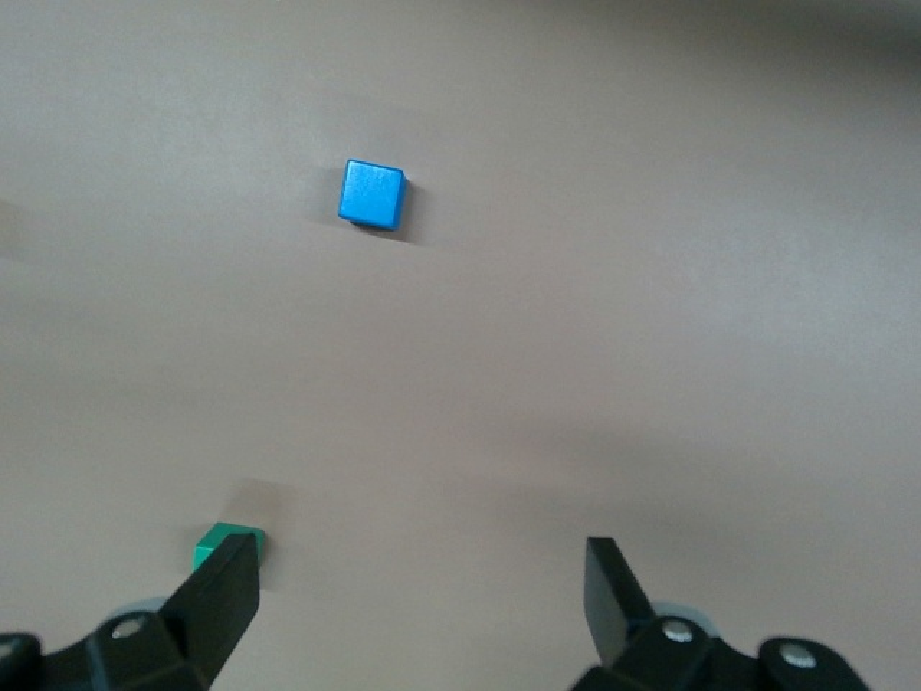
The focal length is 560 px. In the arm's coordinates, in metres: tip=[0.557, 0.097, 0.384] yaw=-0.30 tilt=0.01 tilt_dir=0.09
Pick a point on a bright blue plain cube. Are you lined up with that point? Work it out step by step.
Bright blue plain cube: at (371, 187)
Going straight down, the gripper lands at: (446, 363)
Offset right in the picture ≈ -0.063 m
Offset up in the picture ≈ 0.162 m
Picture right, in the arm's axes = (cos(yaw), sin(yaw)) = (cos(-0.30), sin(-0.30)) = (0.955, -0.296)
Picture up, in the arm's axes = (-sin(yaw), cos(yaw)) = (0.296, 0.955)
Move = offset right × picture right + offset up × picture up = -0.063 × (0.955, -0.296) + 0.162 × (0.296, 0.955) = (-0.012, 0.173) m
Target = tip + move = (0.557, 0.097) + (-0.012, 0.173) = (0.545, 0.270) m
Distance to move = √((-0.012)² + 0.173²) = 0.173 m
Lined up (within 0.02 m)? 0.173 ≥ 0.02, so no
